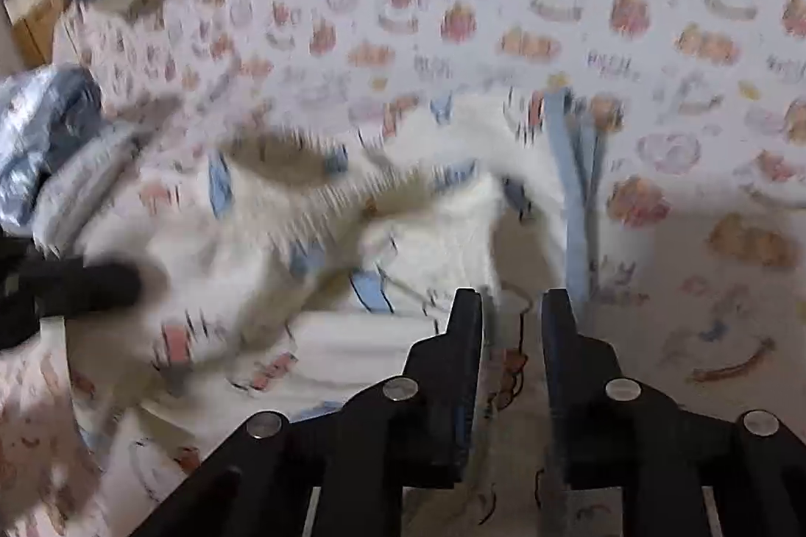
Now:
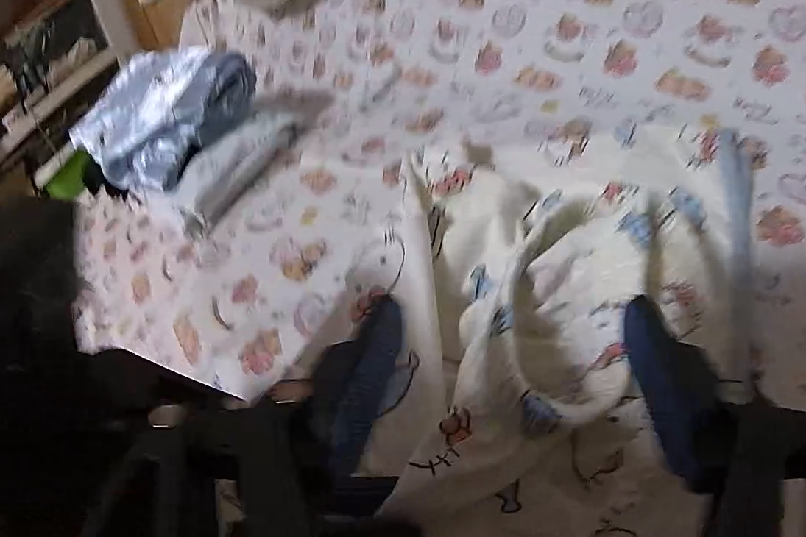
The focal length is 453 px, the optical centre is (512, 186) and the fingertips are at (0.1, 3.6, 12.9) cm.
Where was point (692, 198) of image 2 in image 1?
[514, 180]
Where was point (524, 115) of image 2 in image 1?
[351, 97]
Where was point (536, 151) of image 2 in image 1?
[349, 136]
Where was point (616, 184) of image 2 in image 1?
[423, 169]
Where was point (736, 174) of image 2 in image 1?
[572, 146]
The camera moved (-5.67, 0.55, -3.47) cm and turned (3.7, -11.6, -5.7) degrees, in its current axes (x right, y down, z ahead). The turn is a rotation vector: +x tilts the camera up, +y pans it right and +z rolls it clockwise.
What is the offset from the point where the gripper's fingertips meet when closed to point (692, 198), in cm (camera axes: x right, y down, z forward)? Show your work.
Match in image 1: (514, 180)
Lens distortion: too large to triangulate
Depth ≈ 23.3 cm
Right of the camera ≈ 9.8 cm
Down from the camera ≈ 0.7 cm
From the fingertips = (right, down, depth) - fingertips = (9.8, 0.7, 23.3) - (0.1, 3.6, 12.9) = (9.7, -2.9, 10.4) cm
Between the fingers? no
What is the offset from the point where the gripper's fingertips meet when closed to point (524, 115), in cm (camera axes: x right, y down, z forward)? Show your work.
Match in image 1: (351, 97)
Lens distortion: too large to triangulate
Depth ≈ 37.0 cm
Right of the camera = (x - centre x) · depth / focal length = (524 - 512) · 37.0 / 453 = 1.0 cm
Down from the camera = (y - centre y) · depth / focal length = (115 - 186) · 37.0 / 453 = -5.8 cm
From the fingertips = (right, down, depth) - fingertips = (1.0, -5.8, 37.0) - (0.1, 3.6, 12.9) = (0.9, -9.4, 24.1) cm
Between the fingers? no
